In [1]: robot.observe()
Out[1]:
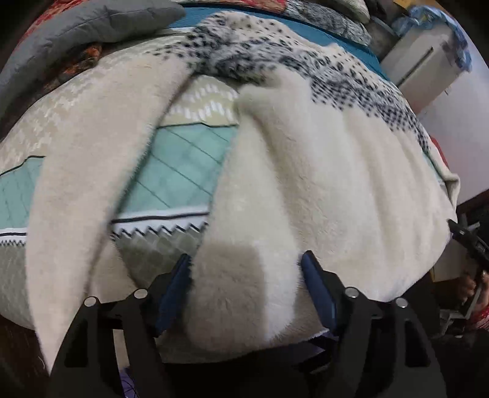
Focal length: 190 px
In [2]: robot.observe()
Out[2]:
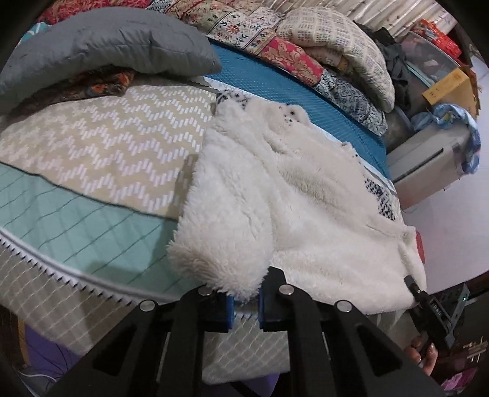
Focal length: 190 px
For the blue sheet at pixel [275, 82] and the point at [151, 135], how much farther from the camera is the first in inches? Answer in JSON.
{"answer_in": 10.1}
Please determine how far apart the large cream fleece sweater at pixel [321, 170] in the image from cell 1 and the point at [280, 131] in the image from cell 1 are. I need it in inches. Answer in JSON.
{"answer_in": 1.7}
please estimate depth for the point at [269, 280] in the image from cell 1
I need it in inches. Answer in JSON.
{"answer_in": 4.1}
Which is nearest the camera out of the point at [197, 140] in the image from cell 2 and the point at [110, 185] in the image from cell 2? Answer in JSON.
{"answer": "point at [110, 185] in the image from cell 2"}
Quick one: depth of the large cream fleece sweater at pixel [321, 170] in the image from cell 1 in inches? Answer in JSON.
{"answer_in": 5.1}
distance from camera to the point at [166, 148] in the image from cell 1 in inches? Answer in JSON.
{"answer_in": 5.3}
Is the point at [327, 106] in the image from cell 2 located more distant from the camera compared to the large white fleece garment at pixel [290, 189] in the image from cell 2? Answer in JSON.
{"answer": true}
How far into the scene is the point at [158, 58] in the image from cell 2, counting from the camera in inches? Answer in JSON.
{"answer_in": 8.4}
